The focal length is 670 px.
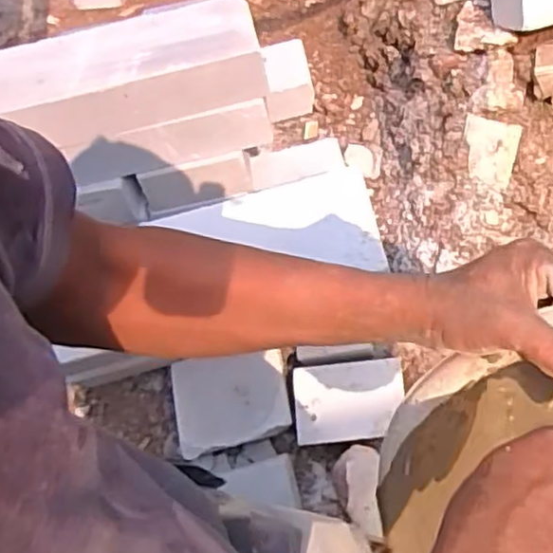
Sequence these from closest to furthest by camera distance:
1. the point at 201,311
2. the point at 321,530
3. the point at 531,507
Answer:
the point at 531,507 < the point at 201,311 < the point at 321,530

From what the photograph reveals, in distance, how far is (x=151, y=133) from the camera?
4.158 ft

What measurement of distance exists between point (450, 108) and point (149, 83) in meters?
0.60

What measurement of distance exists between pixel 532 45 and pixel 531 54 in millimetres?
25

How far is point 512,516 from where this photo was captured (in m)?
0.32

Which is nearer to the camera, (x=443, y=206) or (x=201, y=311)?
(x=201, y=311)

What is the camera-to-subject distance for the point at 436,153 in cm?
136.8

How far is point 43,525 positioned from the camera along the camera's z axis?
286 mm

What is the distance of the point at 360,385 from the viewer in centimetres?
132.0

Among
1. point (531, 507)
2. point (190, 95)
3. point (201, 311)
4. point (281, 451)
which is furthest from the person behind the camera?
point (281, 451)

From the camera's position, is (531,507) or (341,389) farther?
(341,389)

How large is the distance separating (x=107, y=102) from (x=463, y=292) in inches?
37.28

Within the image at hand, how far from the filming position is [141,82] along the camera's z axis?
1.19 m

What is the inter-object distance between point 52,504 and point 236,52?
0.99m

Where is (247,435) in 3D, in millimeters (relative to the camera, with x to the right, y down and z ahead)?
(-48, 287, 1331)

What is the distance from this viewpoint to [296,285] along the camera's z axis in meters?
0.44

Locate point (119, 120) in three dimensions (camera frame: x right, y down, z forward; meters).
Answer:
(-0.282, -0.289, 1.236)

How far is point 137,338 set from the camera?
460mm

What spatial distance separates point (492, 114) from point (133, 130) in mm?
691

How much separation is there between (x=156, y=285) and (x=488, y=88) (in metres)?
1.01

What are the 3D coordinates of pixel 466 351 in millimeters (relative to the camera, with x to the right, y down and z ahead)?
(119, 45, 419)

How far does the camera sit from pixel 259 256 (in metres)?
0.46

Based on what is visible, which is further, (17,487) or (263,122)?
(263,122)
